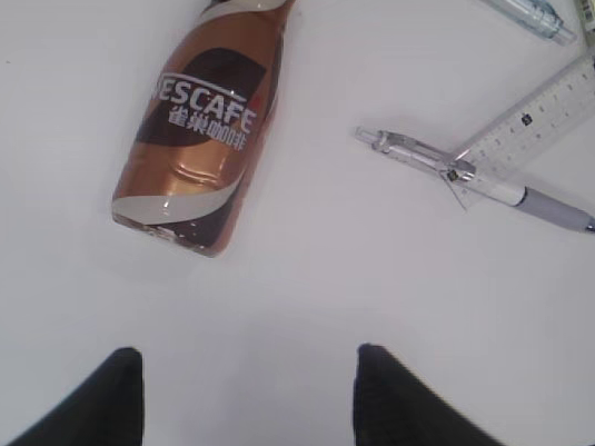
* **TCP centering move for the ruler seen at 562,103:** Right 0.168 meters, up 0.036 meters
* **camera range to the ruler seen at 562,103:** 0.294 meters
